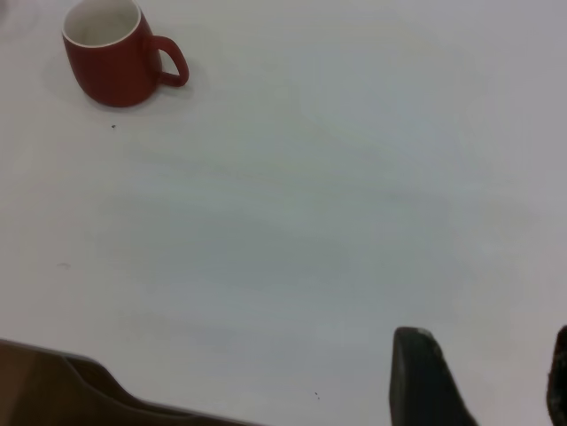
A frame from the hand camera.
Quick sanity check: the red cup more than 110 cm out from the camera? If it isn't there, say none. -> no
